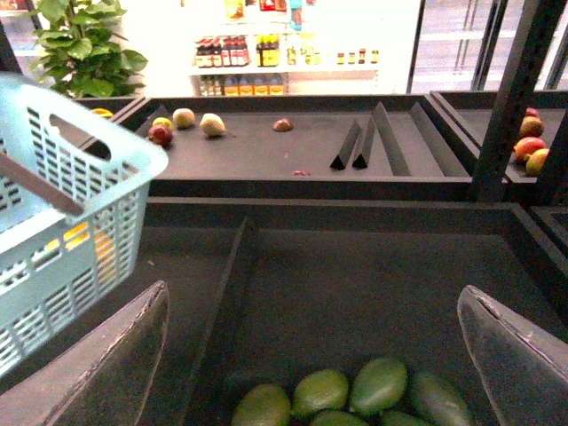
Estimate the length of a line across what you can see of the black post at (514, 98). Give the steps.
Real size ≈ 5.4 cm
Edge pixels: (498, 93), (527, 102)
Size in the image = √((527 - 498)² + (102 - 93)²) = 30 px
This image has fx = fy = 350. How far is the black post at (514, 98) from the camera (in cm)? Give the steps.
Distance = focal length · real size / size in the image = 350 · 5.4 / 30 = 63.0 cm
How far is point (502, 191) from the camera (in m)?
0.794
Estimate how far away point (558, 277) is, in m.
0.604
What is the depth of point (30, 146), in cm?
49.4
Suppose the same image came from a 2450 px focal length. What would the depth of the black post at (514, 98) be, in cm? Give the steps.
Distance = focal length · real size / size in the image = 2450 · 5.4 / 30 = 441.0 cm
